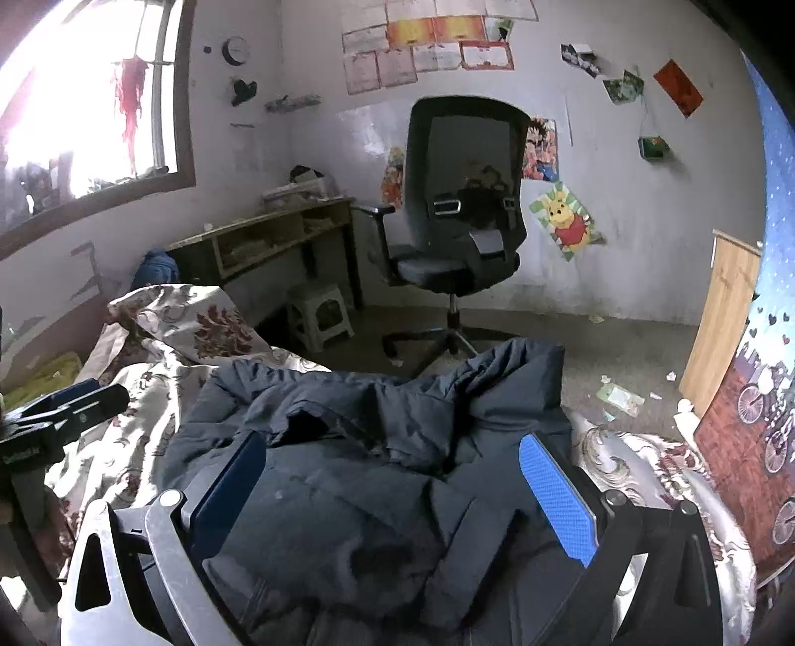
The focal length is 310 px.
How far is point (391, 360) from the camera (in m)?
1.353
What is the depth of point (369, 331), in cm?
162.5
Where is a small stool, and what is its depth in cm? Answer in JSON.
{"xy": [316, 308], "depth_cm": 144.0}
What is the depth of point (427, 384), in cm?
33.0
